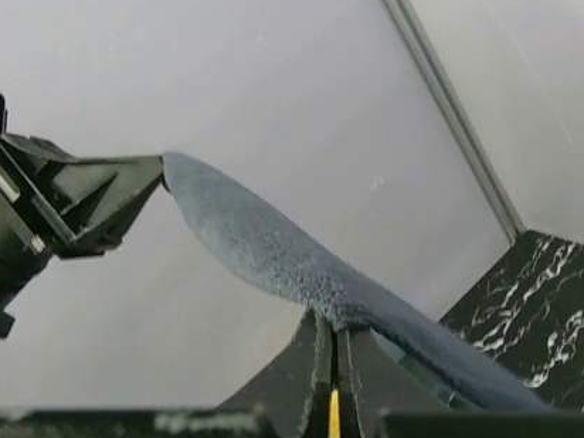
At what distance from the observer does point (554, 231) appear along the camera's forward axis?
0.98 meters

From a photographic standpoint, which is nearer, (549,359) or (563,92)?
(563,92)

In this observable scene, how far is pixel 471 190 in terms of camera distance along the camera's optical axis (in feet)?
3.37

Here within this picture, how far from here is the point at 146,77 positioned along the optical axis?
2.566 ft

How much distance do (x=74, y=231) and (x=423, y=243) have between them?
73.1cm

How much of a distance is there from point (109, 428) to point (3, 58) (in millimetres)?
793

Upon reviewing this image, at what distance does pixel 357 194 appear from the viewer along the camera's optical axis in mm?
941

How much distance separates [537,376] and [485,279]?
0.843 feet

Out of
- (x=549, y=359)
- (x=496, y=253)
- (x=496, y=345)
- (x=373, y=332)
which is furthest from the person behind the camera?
(x=496, y=253)

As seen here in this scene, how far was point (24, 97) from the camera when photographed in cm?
73.6

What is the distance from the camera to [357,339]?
11.0 centimetres

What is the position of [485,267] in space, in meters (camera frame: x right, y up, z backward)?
(0.374, -0.093, -1.043)

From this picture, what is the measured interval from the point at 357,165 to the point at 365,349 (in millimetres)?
838

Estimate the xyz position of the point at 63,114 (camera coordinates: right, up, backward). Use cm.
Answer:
(-29.7, 13.6, -75.5)

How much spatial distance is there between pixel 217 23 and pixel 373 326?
0.75 meters

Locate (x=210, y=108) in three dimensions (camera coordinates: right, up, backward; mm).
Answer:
(-116, 159, -822)

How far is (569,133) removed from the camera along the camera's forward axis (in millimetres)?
773

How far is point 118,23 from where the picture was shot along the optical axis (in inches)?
29.69

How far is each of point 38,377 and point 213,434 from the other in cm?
88.8

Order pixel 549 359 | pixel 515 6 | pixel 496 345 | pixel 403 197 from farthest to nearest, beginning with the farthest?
pixel 403 197 > pixel 496 345 > pixel 549 359 > pixel 515 6

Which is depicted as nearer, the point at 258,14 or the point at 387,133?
the point at 258,14

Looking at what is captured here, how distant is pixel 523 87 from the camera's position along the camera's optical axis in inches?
30.86

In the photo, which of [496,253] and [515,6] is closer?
[515,6]
